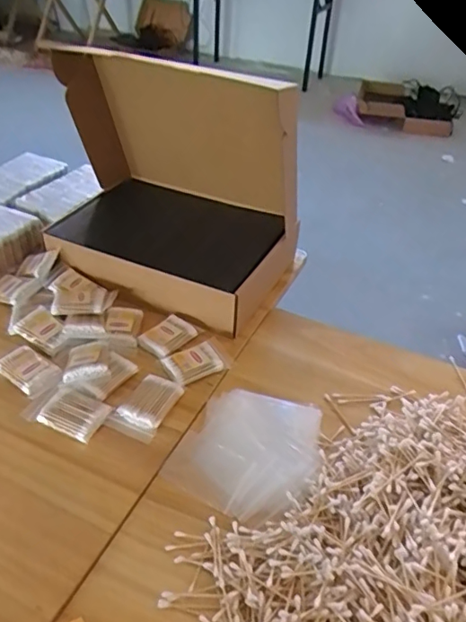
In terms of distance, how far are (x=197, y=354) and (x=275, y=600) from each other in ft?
1.09

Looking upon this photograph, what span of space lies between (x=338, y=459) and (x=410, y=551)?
13.2 cm

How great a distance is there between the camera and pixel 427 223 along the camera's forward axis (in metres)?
2.11

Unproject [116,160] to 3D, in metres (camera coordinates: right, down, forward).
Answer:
(-0.218, -0.281, 0.979)

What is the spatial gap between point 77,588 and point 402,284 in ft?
4.83

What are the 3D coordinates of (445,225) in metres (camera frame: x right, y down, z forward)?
(0.837, -0.335, 2.095)

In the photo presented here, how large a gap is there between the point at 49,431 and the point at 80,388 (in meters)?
0.07

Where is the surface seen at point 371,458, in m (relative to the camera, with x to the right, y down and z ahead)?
(0.151, 0.161, 0.572)

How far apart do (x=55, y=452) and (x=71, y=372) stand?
0.11 m

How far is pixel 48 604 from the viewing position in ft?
1.56

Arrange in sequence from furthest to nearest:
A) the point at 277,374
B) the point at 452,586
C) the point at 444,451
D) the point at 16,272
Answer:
the point at 16,272, the point at 277,374, the point at 444,451, the point at 452,586

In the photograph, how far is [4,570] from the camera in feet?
1.65

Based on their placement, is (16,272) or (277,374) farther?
(16,272)

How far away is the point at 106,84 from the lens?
0.84 metres

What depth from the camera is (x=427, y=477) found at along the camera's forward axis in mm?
528

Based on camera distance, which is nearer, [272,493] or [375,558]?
[375,558]

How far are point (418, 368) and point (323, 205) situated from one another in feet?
4.87

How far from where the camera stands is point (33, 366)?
2.256ft

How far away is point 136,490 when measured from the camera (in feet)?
1.89

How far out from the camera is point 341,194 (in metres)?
2.30

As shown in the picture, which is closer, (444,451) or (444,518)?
(444,518)

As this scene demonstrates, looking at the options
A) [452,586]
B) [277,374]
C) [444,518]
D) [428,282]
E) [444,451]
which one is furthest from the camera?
[428,282]

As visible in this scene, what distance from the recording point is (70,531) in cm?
53.5
